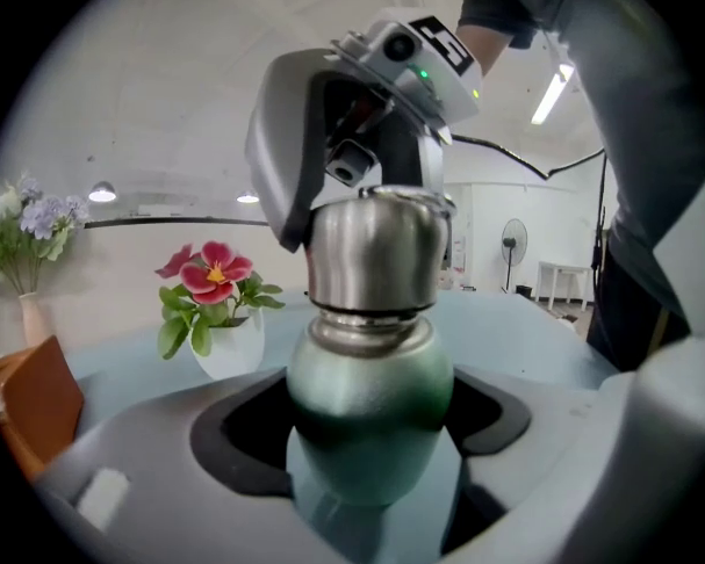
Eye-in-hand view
> From the camera, how far is the steel lid at 372,251?
0.06 meters
> Distance from camera to pixel 472,283 minus distance to pixel 328,332: what is it?
2.83 meters
> Give me the direct distance from the steel lid at 372,251 to pixel 488,183.
3.84 meters
> Which is closer: pixel 488,183, pixel 415,248?
Pixel 415,248
> Along the viewing direction, how far away is pixel 500,170?
2.17 meters
> What's the camera's distance to pixel 479,223?
2.67 meters
> Any idea how far pixel 448,186 is from pixel 472,283?
1.99 meters
